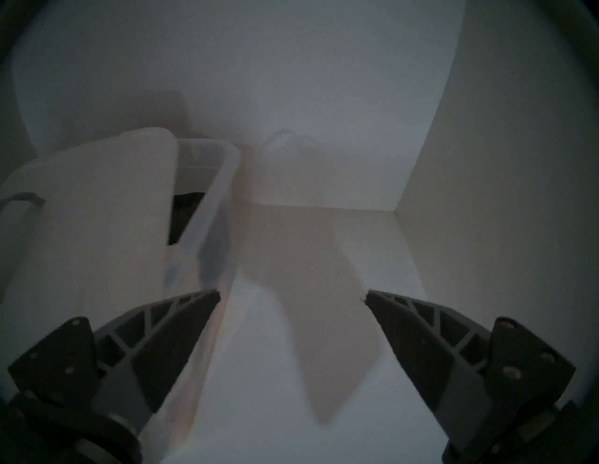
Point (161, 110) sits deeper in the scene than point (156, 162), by 15 cm.
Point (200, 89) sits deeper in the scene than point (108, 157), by 12 cm.
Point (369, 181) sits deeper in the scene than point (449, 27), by 24 cm.
